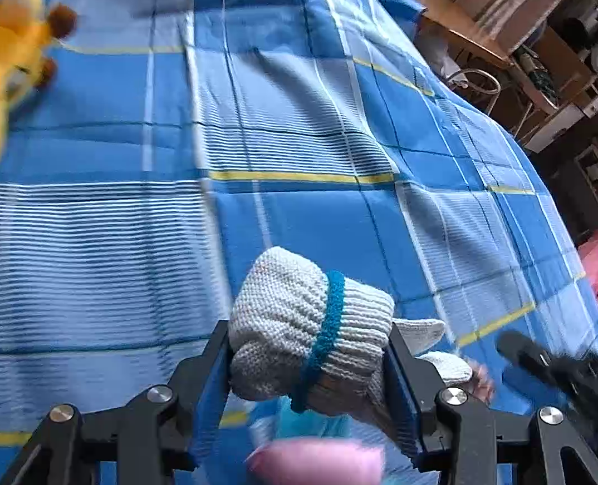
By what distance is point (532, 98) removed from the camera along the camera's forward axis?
1.19m

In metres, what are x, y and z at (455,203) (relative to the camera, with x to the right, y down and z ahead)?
(0.166, -0.041, 0.335)

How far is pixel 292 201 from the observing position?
0.25 m

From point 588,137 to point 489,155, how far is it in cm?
224.8

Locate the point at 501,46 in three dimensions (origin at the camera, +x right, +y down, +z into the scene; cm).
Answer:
(87.9, -85.3, 111.2)

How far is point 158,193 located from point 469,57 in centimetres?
101.3

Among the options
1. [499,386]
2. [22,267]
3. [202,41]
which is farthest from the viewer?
[202,41]

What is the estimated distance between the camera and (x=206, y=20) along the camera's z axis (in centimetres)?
30.4

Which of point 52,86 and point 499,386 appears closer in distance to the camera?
point 52,86

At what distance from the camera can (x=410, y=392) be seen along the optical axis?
0.08 metres

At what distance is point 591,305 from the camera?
16.13 inches

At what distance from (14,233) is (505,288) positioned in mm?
421

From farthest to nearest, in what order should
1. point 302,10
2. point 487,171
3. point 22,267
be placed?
point 487,171, point 302,10, point 22,267

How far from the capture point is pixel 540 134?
163.8cm

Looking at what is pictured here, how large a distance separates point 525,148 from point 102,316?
2302mm

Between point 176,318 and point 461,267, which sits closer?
point 176,318

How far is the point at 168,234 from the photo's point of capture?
19.8 cm

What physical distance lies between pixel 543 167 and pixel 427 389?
267.6cm

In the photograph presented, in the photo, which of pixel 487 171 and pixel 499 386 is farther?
pixel 487 171

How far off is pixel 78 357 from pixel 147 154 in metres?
0.14

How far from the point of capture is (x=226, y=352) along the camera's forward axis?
9.9cm

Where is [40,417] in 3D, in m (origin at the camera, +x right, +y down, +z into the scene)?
(-0.132, 0.090, 0.120)

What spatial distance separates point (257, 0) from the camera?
321mm
